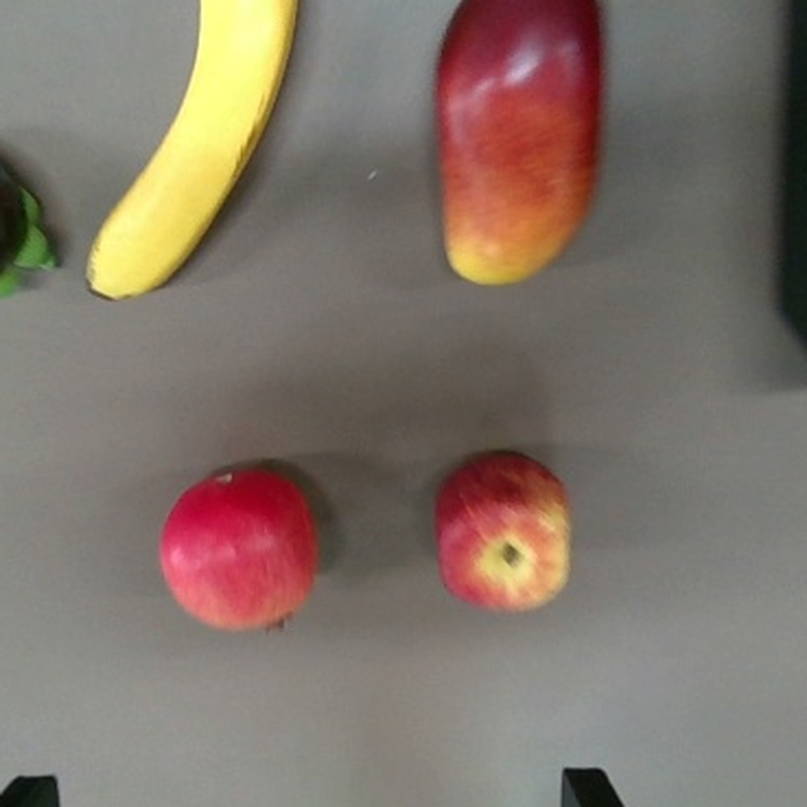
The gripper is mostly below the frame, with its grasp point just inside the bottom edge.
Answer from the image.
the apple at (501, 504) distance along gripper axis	22.5 centimeters
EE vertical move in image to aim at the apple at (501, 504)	up
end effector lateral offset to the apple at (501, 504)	right: 7.0 centimeters
